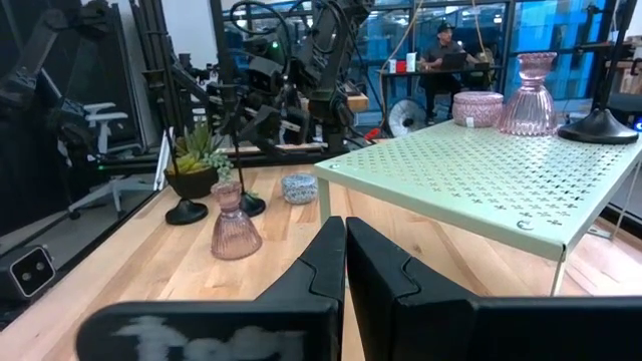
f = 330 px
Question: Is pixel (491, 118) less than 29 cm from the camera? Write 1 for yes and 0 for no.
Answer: 0

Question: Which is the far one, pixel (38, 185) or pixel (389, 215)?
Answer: pixel (38, 185)

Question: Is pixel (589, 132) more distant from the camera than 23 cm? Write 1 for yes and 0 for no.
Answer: 1

